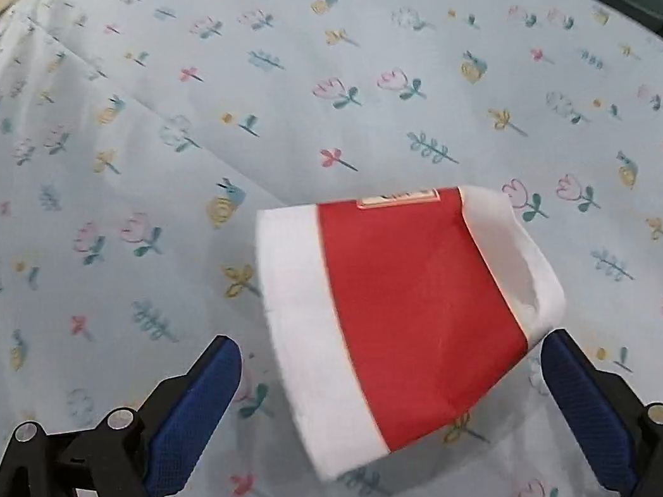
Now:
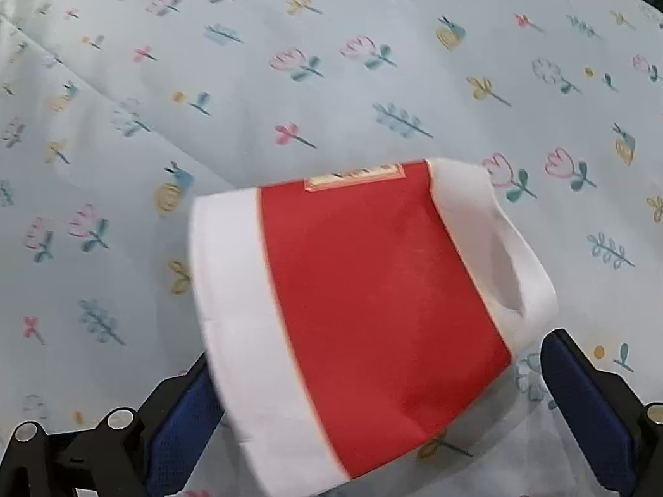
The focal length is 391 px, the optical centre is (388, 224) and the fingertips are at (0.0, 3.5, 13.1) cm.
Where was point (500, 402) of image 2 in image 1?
[513, 395]
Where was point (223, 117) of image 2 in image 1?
[270, 139]
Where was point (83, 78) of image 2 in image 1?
[129, 93]
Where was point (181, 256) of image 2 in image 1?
[236, 263]
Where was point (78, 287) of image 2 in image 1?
[130, 289]
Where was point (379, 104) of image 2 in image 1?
[412, 132]
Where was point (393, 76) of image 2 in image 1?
[424, 107]
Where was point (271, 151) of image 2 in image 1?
[317, 172]
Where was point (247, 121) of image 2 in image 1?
[294, 143]
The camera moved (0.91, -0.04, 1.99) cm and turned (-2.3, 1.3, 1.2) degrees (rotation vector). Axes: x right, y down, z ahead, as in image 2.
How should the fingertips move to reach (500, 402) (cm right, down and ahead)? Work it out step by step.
In image 1: (513, 395)
Lens distortion: significant, but it mostly cancels in the depth
Without the rotation = (513, 395) rotated by (2.3, -1.3, -1.2) degrees = (505, 373)
Shift in y = 373 - 402 = -29 px
Pixels from centre = 373 - 224 = 149 px
Depth = (focal length * move down - pixels from centre * move ahead) / shift = (391 * (-0.04) - 149 * 1.99) / (-29) = (-15.64 - 296.51) / (-29) = -312.15 / (-29) = 10.8 cm
Right of the camera ≈ 3.5 cm
Down from the camera ≈ 5.5 cm
Offset = (right, down, depth) - fingertips = (3.5, 5.5, 10.8) - (0.0, 3.5, 13.1) = (3.5, 2.0, -2.3) cm
Would the fingertips close on that exact spot? maybe
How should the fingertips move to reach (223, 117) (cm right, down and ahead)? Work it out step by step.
In image 1: (270, 139)
Lens distortion: too large to triangulate
Depth ≈ 14.0 cm
Right of the camera ≈ -6.5 cm
Down from the camera ≈ -4.2 cm
Offset = (right, down, depth) - fingertips = (-6.5, -4.2, 14.0) - (0.0, 3.5, 13.1) = (-6.5, -7.7, 0.9) cm
Would the fingertips close on that exact spot? no
